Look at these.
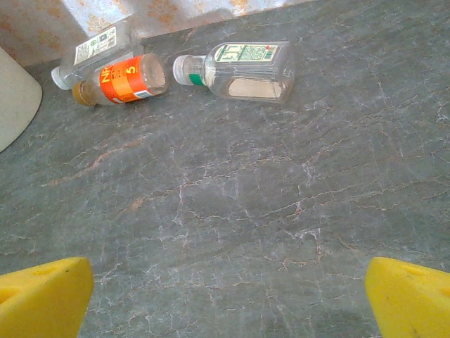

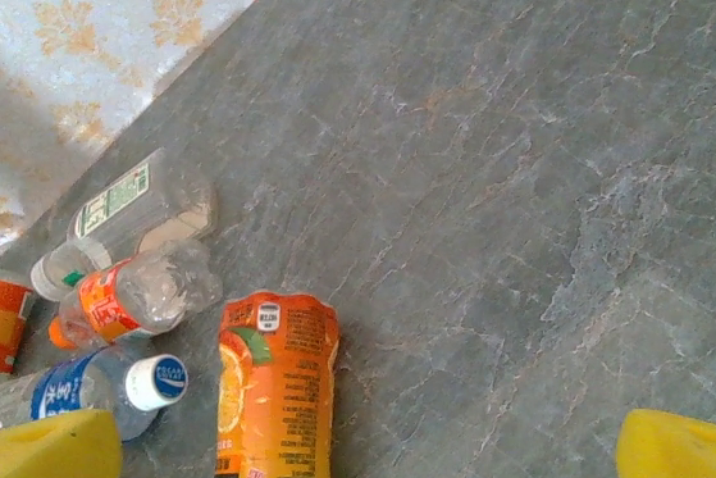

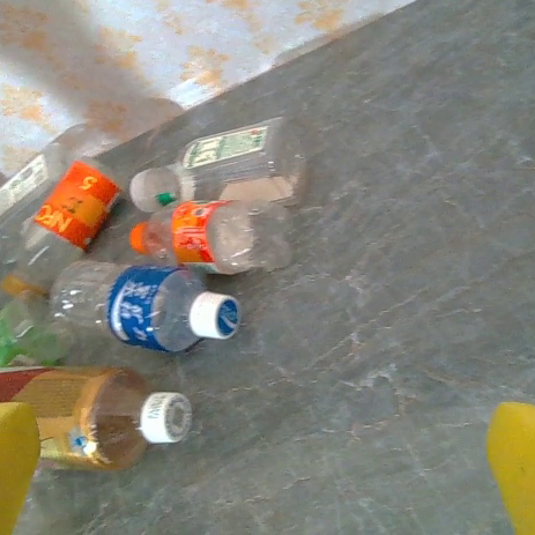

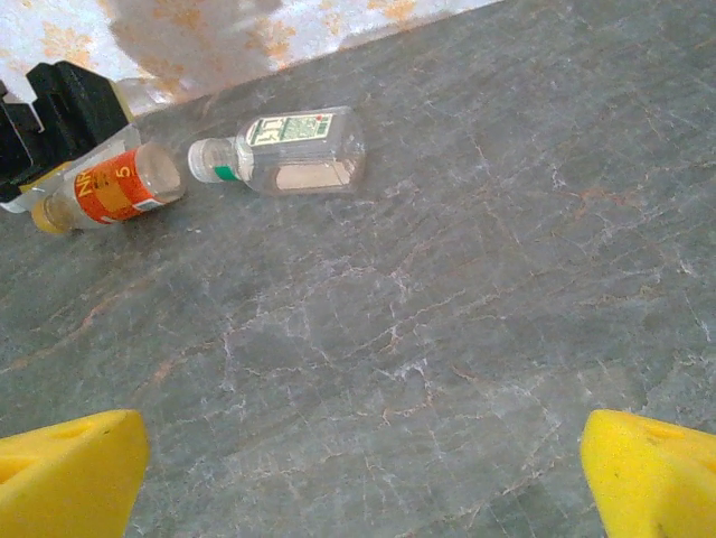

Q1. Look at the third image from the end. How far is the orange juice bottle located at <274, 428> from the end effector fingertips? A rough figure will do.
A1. About 15 centimeters from the orange juice bottle located at <274, 428>.

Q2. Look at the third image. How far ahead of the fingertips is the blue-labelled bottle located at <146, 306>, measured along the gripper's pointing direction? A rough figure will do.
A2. Close to 19 centimeters.

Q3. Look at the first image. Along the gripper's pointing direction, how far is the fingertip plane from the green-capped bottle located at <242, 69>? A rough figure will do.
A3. 27 centimeters.

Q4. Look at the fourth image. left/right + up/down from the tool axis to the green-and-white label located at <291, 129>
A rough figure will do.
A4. Approximately 6 centimeters to the left and 2 centimeters up.

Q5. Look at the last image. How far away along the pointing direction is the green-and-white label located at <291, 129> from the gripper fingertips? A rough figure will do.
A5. Roughly 30 centimeters ahead of the tips.

